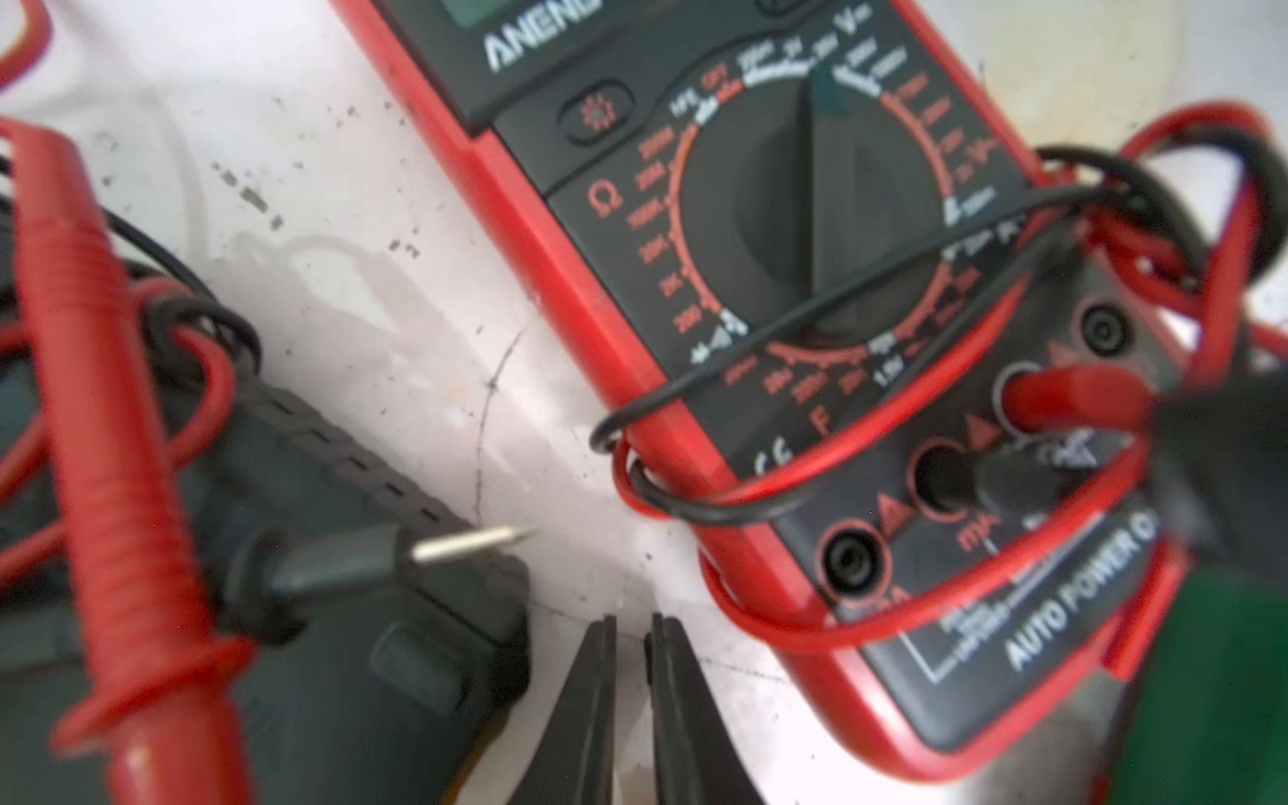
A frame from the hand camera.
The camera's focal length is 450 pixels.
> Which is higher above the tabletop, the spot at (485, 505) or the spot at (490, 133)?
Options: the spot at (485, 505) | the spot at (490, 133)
the spot at (490, 133)
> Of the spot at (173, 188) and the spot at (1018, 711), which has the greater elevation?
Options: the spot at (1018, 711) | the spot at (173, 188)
the spot at (1018, 711)
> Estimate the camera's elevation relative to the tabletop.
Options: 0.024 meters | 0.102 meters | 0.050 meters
0.102 meters
